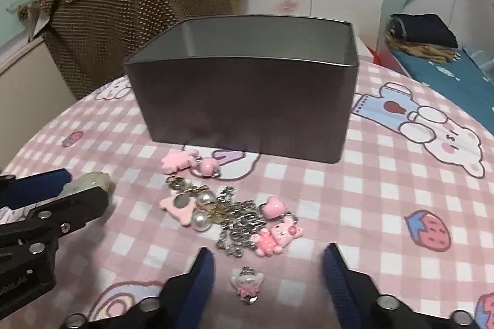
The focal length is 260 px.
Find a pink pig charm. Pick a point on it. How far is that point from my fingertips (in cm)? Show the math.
Where the fingertips would meet: pixel (268, 263), depth ≈ 12.9 cm
Pink pig charm: pixel (269, 242), depth ≈ 12.9 cm
Forward = object depth - fingertip depth = 12.9 - 12.9 = 0.0 cm
Right of the fingertips ≈ 0.1 cm
Down from the fingertips ≈ -1.1 cm
Straight-line distance = √(forward² + right² + down²) = √(0.0² + 0.1² + (-1.1)²) = 1.1 cm
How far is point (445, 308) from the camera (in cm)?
10.3
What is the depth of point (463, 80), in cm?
84.4
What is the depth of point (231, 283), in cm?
12.1
